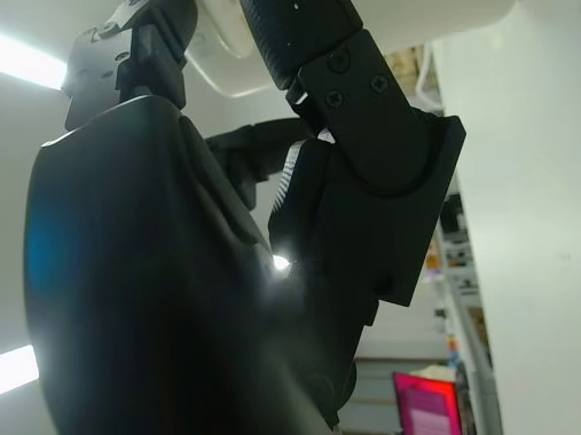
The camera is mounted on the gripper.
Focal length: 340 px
(1) Guess how far the spot at (566,135) is from the lens.
Solution: ~151 mm
(2) Which one is less deep in the scene, the spot at (540,2) or the spot at (556,156)?
Solution: The spot at (540,2)
(3) Need depth of the spot at (579,343) from the camera.
Solution: ~186 mm
(4) How far does the spot at (574,105) lie from the point of view of this shot?
Solution: ~136 mm
(5) Depth reading at the spot at (434,12)?
Solution: ~143 mm
(6) Need depth of the spot at (478,388) from the camera.
Solution: ~810 mm
(7) Distance from the spot at (434,12) to the spot at (556,156)?
Solution: ~94 mm
